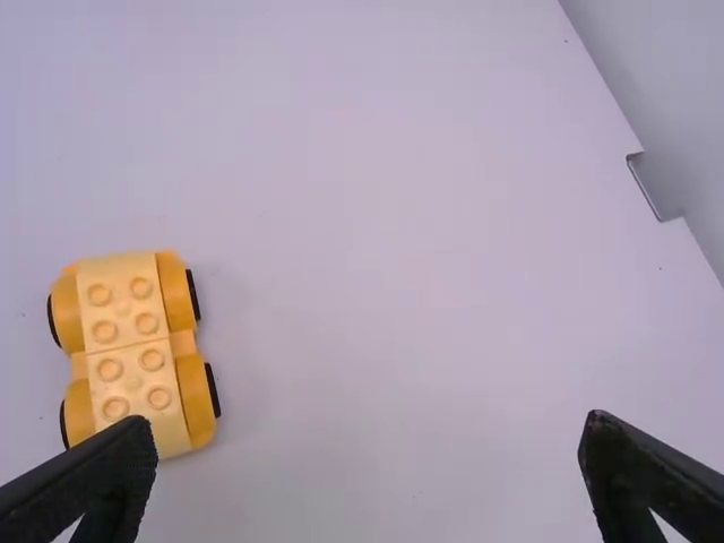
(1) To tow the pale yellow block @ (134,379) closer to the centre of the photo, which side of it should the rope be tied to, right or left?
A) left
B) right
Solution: B
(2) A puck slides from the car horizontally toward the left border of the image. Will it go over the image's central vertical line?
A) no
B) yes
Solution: A
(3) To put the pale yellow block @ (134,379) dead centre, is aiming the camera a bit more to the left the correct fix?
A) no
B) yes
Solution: B
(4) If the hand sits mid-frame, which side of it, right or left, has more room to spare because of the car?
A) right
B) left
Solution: A
